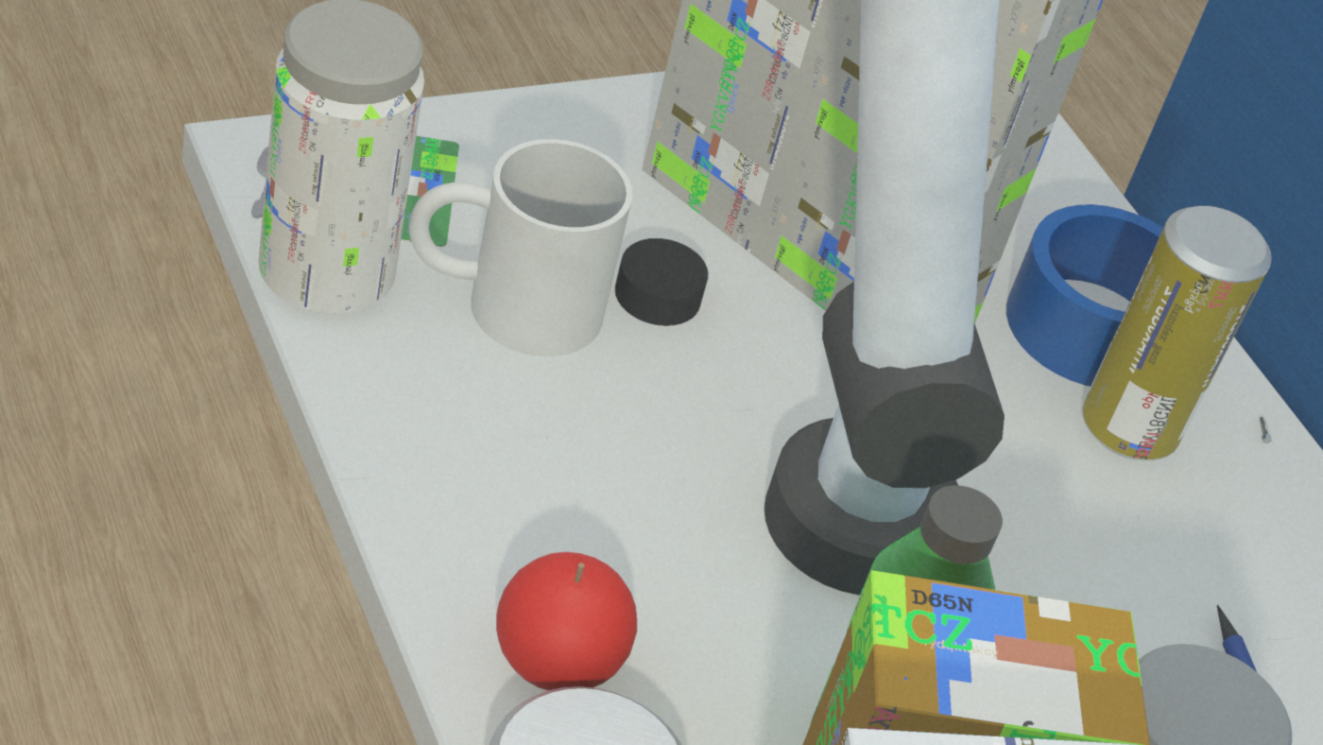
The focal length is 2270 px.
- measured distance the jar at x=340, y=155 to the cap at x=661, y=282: 19.4 cm
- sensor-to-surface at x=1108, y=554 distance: 111.5 cm
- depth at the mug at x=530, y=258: 109.4 cm
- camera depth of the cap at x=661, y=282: 116.4 cm
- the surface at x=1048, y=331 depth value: 119.1 cm
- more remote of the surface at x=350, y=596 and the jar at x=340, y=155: The surface at x=350, y=596
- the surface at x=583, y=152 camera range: 112.7 cm
